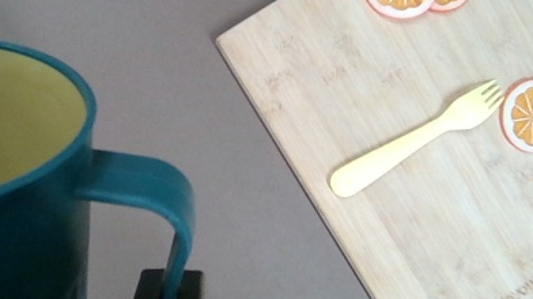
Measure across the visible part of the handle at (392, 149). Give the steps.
Actual span ≈ 9.9 cm
Edges: (333, 189), (438, 119)
Apparent span = √((438 − 333)² + (189 − 119)²) = 126 px
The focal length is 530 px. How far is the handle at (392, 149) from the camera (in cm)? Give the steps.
Depth = focal length × actual span / apparent span = 530 × 9.9 / 126 = 41.6 cm
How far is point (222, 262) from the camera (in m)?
0.41
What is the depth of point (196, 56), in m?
0.41
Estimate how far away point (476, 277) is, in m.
0.42
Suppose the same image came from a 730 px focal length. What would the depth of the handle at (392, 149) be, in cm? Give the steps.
Depth = focal length × actual span / apparent span = 730 × 9.9 / 126 = 57.4 cm
